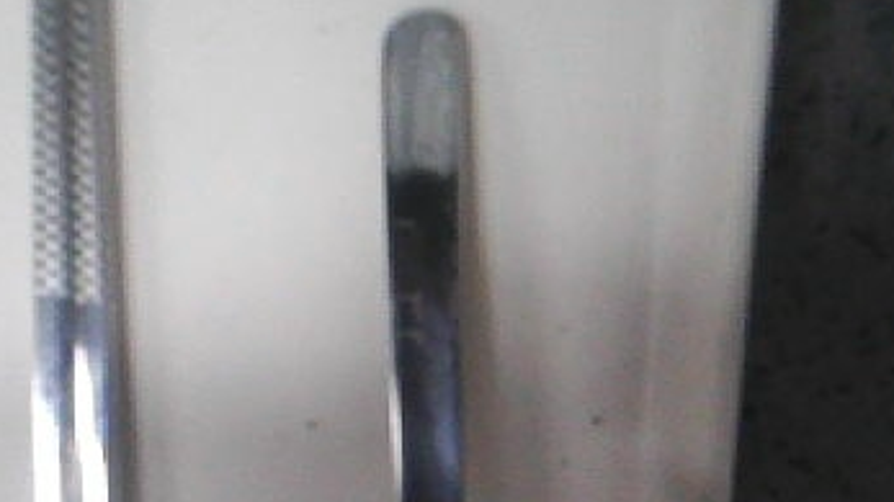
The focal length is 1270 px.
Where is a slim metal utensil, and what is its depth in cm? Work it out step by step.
Pixel: (81, 405)
Edges: (33, 381), (121, 380)
Apparent size = sqrt((121 - 33)^2 + (381 - 380)^2) = 88 px
Actual size ≈ 1.0 cm
Depth = focal length * actual size / apparent size = 1270 * 1.0 / 88 = 14.4 cm
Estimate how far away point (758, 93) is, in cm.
13.7
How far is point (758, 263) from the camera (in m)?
0.142
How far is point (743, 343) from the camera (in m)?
0.144
